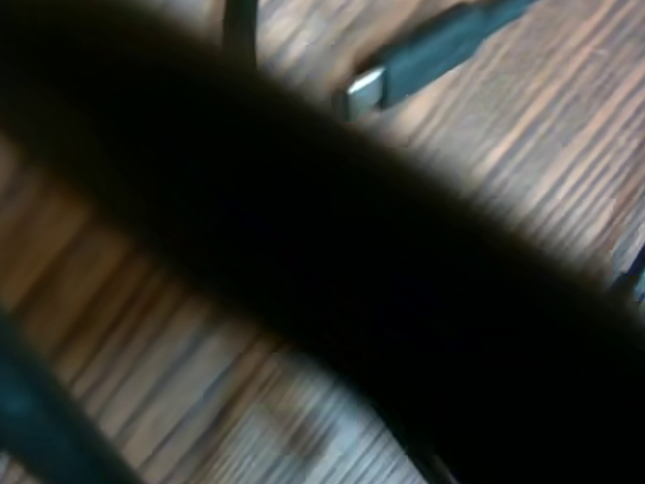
Question: Which lies at the greater depth: the spot at (108, 58) or the spot at (536, 76)?
Answer: spot at (536, 76)

Question: Which lies at the greater depth: the spot at (63, 225) or the spot at (604, 225)?
Answer: spot at (604, 225)

Question: Which lies at the greater depth: the spot at (77, 106) or the spot at (602, 121)?
Answer: spot at (602, 121)

Question: Let me know whether the spot at (560, 207) is farther from the camera than 6 cm. Return a boolean.
Answer: true

Question: how far the spot at (536, 76) from the spot at (77, 106)
Answer in cm. Roughly is fine. Leave out the unit.
Answer: 9

